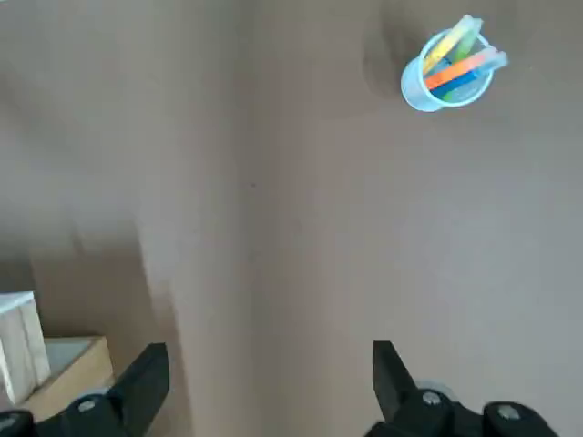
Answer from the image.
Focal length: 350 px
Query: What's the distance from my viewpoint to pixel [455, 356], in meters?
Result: Around 0.603 m
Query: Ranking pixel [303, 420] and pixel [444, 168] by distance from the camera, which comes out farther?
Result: Pixel [303, 420]
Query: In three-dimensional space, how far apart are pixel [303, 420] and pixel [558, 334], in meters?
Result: Around 0.463 m
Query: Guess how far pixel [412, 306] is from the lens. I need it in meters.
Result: Around 0.590 m
